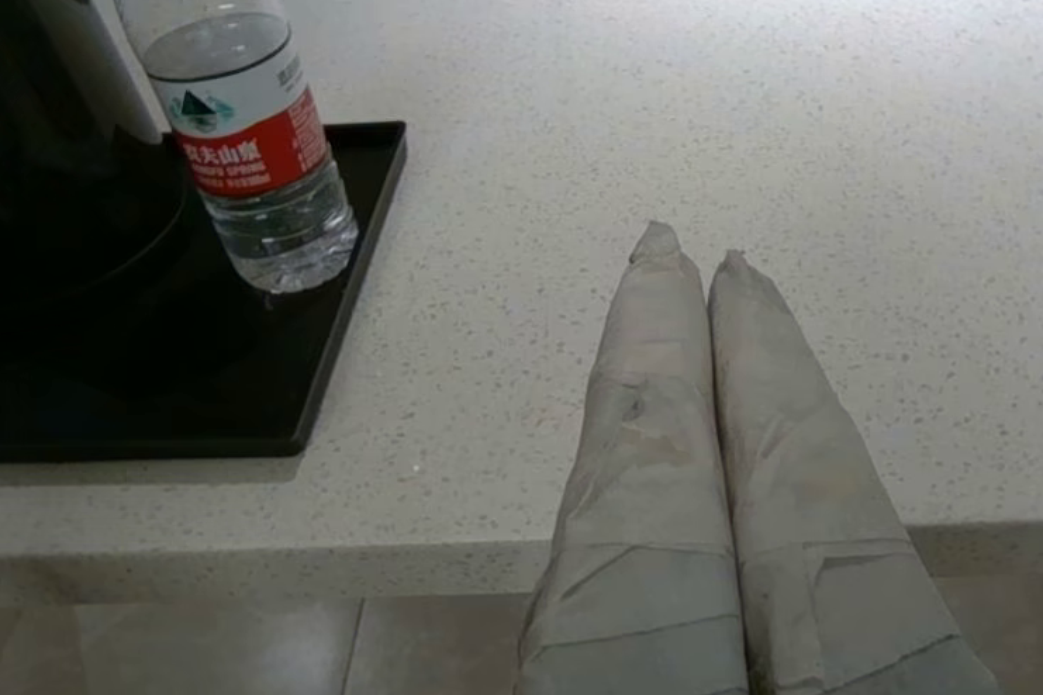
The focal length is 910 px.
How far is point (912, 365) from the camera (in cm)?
40.4
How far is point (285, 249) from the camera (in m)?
0.439
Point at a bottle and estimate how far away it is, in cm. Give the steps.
Pixel: (206, 27)
Edges: (153, 83), (290, 32)
Size in the image = √((290 − 153)² + (83 − 32)²) = 146 px
True size ≈ 6.0 cm
Depth = focal length × true size ÷ size in the image = 910 × 6.0 ÷ 146 = 37.4 cm
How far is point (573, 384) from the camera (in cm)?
40.6
